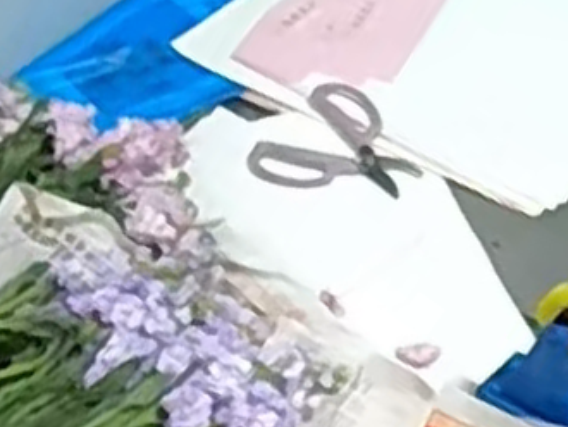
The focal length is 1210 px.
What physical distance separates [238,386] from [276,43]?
0.54 meters

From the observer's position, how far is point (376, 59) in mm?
1323

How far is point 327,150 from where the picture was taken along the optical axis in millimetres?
1214

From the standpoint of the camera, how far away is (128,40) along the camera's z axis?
1343 millimetres

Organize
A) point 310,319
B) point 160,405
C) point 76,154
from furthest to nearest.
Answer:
point 76,154
point 310,319
point 160,405

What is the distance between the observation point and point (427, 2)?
1.42m

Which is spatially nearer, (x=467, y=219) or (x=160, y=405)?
(x=160, y=405)

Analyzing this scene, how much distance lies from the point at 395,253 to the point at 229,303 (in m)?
0.19

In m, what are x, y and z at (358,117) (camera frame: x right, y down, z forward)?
(0.076, -0.097, 1.251)

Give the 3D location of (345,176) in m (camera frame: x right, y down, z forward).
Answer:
(0.059, -0.036, 1.187)

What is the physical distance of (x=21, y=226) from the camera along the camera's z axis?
989mm

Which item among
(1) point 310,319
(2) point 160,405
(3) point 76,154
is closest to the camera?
(2) point 160,405

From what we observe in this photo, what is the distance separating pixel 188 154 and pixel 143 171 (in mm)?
67

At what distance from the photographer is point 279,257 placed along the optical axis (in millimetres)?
1083

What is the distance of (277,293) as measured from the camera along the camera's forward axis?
1.04 m

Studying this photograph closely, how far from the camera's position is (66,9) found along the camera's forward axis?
4.452 ft

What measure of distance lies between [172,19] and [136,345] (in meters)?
0.54

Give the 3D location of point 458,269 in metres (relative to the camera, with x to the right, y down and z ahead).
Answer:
(0.155, 0.050, 1.099)

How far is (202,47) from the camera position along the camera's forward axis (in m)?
1.31

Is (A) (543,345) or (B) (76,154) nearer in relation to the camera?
(A) (543,345)

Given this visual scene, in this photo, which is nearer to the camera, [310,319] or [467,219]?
[310,319]

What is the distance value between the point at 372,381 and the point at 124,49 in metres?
0.55

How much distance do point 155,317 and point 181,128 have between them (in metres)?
0.32
